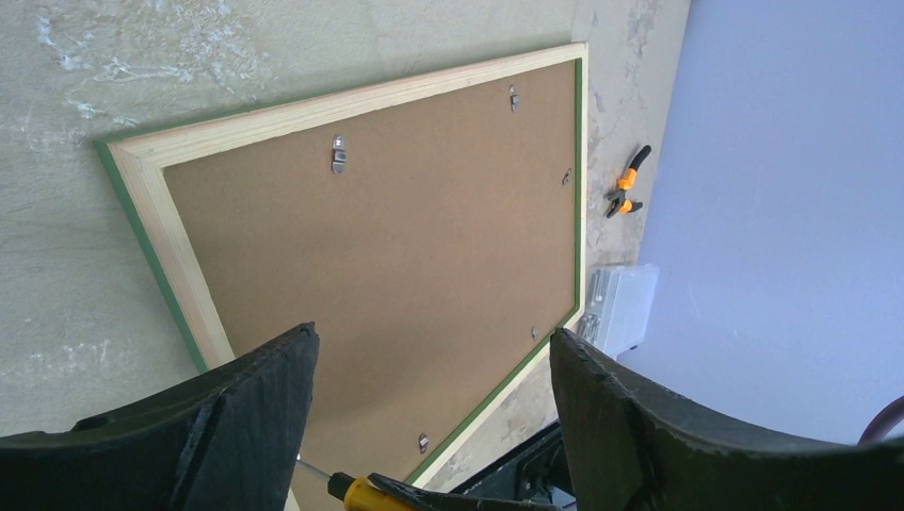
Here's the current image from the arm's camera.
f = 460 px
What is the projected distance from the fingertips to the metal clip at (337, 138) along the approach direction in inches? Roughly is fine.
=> Something like 6 inches.
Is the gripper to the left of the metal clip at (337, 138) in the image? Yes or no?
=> No
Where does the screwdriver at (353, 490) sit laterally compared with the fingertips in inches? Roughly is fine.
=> Roughly 2 inches to the left.
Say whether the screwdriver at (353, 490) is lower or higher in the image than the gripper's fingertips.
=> The screwdriver at (353, 490) is lower in the image.
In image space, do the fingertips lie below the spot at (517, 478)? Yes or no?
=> No.
